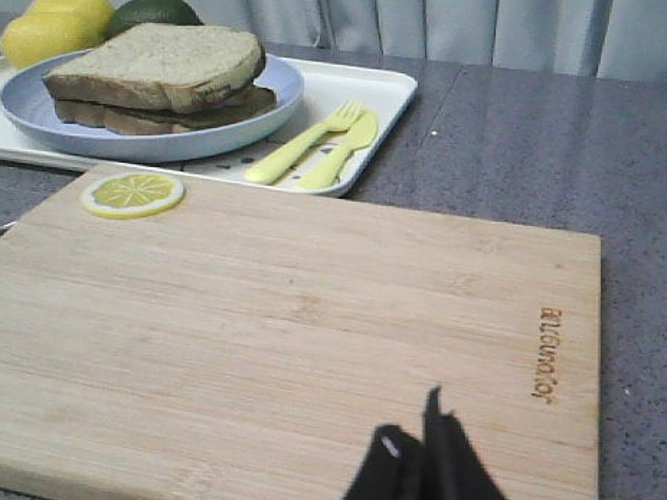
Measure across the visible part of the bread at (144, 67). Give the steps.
Actual size ≈ 15.1 cm
Endpoints: (58, 65), (260, 71)
Apparent size = √((260 − 58)² + (71 − 65)²) = 202 px
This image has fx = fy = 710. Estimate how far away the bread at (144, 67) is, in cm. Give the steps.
Depth = focal length × actual size ÷ apparent size = 710 × 15.1 ÷ 202 = 53.1 cm
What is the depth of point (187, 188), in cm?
45.2
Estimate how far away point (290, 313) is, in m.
0.34
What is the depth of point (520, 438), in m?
0.28
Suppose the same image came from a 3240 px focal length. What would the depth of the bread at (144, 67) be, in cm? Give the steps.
Depth = focal length × actual size ÷ apparent size = 3240 × 15.1 ÷ 202 = 242.2 cm
